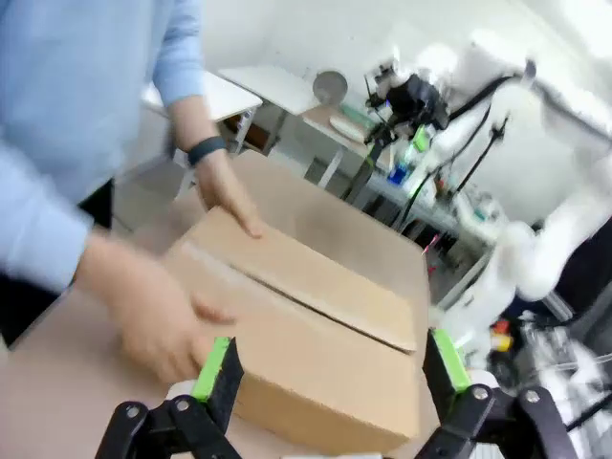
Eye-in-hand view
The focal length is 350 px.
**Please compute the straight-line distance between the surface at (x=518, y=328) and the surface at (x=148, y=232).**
They're about 115.2 cm apart.

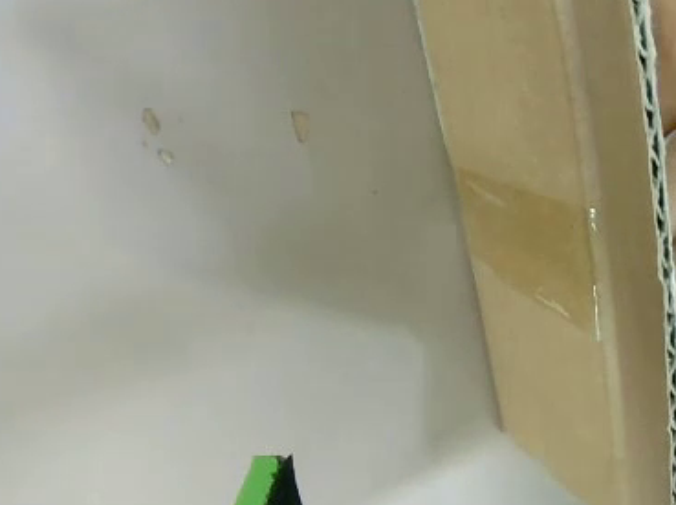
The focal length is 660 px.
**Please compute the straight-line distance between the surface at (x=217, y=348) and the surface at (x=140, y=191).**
They're about 7.2 cm apart.

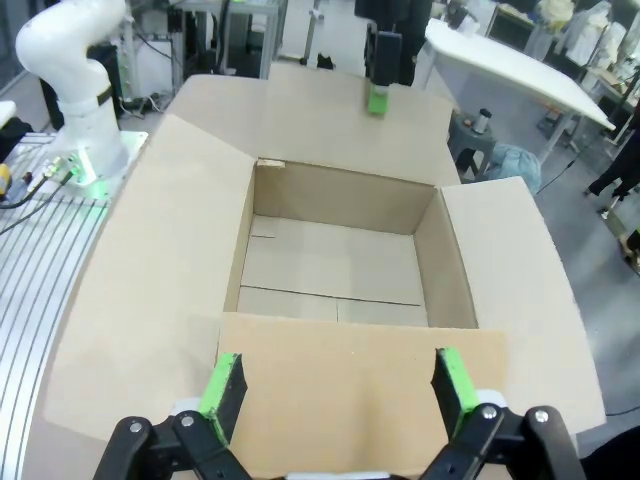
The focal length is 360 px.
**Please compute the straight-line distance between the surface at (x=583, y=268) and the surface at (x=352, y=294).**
They're about 208.1 cm apart.

